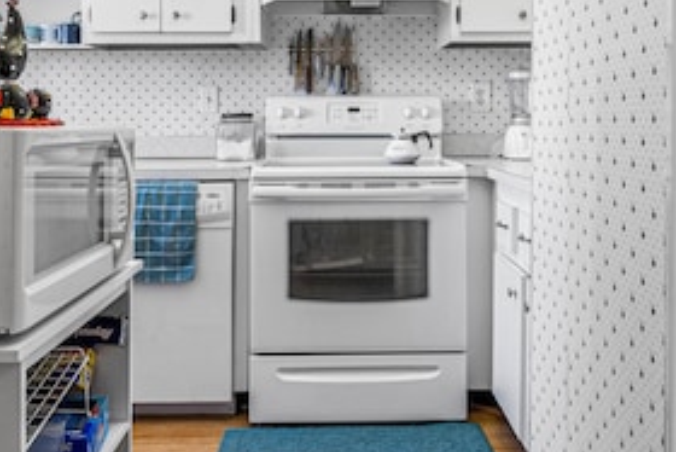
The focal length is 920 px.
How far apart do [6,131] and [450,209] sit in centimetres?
215

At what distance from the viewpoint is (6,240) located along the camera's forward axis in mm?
1279

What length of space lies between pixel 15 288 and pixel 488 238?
94.5 inches

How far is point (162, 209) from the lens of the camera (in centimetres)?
331

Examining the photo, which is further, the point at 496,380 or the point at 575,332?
the point at 496,380

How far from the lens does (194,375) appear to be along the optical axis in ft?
11.1

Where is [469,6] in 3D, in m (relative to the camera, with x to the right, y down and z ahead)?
(0.54, -0.90, 3.68)

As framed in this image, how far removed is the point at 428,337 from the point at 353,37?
4.68ft

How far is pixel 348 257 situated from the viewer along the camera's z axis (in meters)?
3.27

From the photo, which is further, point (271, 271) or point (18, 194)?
point (271, 271)

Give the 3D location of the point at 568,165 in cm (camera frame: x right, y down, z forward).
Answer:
(42, -11, 165)

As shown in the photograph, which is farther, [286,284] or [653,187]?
[286,284]

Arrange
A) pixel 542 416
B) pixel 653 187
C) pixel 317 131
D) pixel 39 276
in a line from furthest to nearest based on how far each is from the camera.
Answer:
pixel 317 131 > pixel 542 416 > pixel 39 276 > pixel 653 187

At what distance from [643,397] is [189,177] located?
94.4 inches

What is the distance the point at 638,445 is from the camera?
1250 millimetres

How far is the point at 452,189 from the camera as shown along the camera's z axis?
3249 millimetres

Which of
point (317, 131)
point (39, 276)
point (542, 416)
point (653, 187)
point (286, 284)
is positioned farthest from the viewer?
point (317, 131)

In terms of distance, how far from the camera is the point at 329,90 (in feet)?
12.9

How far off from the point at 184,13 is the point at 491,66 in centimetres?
133

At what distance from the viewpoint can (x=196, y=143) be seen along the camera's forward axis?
4.01 metres

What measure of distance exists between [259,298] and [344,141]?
0.93m

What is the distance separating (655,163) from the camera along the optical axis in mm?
1166

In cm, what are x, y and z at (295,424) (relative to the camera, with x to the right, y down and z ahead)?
(-15, 69, 329)
